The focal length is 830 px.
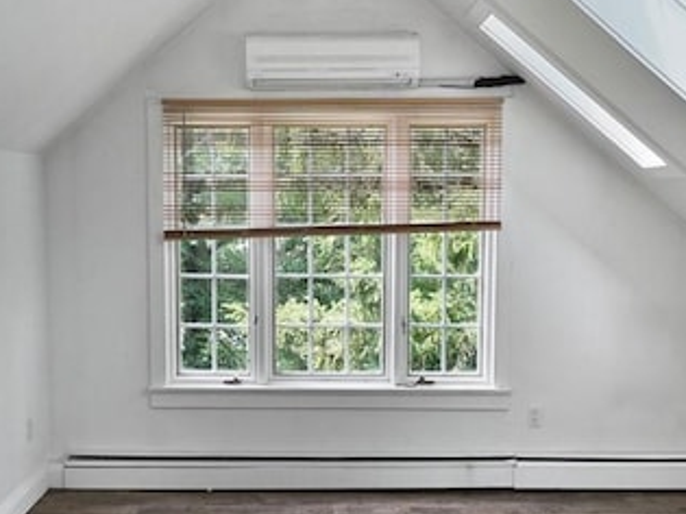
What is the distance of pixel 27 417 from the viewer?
3.84 metres

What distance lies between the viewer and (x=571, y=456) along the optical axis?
4.33 m

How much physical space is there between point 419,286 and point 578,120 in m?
1.12

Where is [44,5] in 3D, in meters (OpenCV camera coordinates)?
(-0.94, -0.79, 2.57)

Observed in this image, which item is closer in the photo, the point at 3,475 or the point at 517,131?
the point at 3,475

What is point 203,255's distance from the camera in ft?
14.1

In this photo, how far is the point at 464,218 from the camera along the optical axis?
4271mm

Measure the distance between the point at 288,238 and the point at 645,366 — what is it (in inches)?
76.6

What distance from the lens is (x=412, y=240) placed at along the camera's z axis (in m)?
4.34

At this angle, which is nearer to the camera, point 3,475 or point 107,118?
point 3,475

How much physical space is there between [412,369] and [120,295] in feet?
5.17

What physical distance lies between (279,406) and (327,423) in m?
0.27

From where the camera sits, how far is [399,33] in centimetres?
416

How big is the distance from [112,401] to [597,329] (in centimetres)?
253

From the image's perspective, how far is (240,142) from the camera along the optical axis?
423 cm

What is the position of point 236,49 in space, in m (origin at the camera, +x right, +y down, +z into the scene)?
(-0.54, -1.04, 4.15)

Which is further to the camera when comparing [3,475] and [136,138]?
[136,138]

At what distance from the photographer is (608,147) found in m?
4.08

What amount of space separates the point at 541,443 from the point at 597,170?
4.65ft

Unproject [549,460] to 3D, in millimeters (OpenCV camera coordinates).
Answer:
(1061, 1053, 4311)

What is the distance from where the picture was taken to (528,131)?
4.25 meters
